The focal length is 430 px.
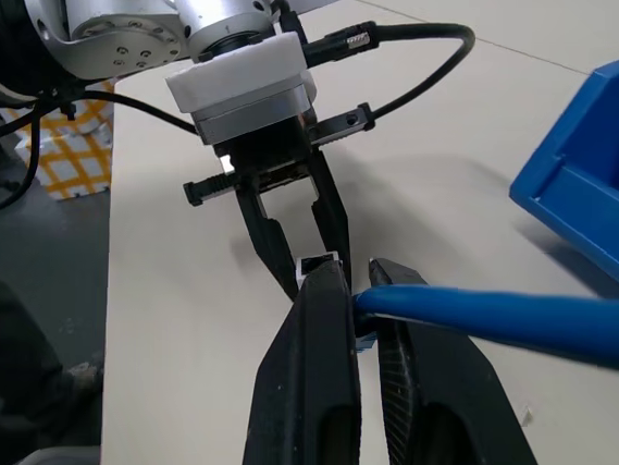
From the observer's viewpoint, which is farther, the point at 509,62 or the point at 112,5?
the point at 509,62

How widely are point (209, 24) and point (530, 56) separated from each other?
0.31m

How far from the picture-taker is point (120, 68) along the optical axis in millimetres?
230

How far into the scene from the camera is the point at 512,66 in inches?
14.20

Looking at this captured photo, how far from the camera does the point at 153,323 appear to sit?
0.784 ft

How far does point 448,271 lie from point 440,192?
2.52 inches

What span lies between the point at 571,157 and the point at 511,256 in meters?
0.06

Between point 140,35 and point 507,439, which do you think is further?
point 140,35

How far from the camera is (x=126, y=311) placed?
249 millimetres

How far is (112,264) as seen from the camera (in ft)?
0.93

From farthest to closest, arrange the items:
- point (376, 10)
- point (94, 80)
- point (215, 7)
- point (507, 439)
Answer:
point (376, 10)
point (94, 80)
point (215, 7)
point (507, 439)

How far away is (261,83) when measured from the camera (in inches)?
6.01

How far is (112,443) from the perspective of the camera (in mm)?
193

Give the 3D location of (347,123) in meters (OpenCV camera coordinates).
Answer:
(0.019, -0.053, 0.211)

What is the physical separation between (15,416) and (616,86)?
0.97 m

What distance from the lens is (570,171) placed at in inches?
6.78

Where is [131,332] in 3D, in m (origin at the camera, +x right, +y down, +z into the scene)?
(-0.099, 0.056, 0.238)

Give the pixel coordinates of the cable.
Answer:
(514, 317)
